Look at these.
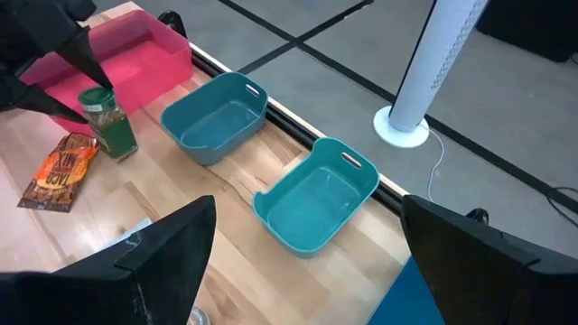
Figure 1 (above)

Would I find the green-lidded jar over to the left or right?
Left
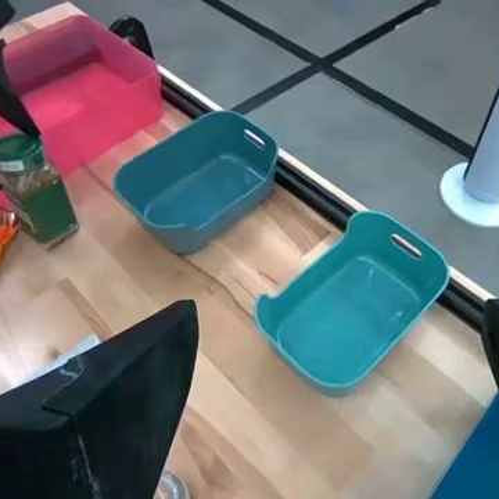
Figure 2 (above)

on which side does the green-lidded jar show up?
Left
